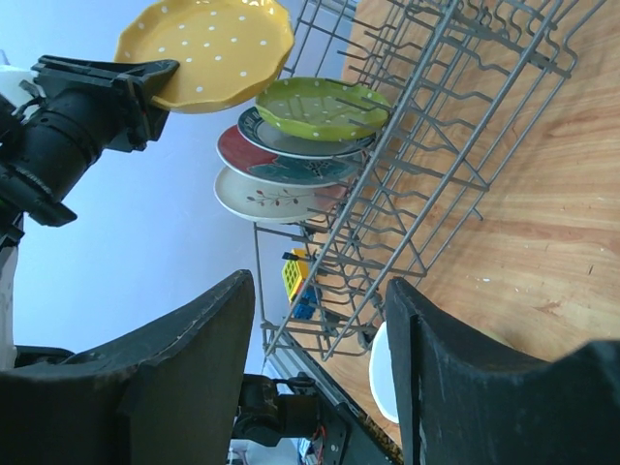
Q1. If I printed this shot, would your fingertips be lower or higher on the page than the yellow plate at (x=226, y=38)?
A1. Lower.

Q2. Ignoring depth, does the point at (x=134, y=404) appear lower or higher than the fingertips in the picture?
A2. Lower.

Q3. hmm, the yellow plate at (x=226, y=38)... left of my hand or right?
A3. Left.

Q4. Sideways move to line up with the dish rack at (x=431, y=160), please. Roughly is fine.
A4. Right by 5 in.

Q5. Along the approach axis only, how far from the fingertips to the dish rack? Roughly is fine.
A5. 13 in.

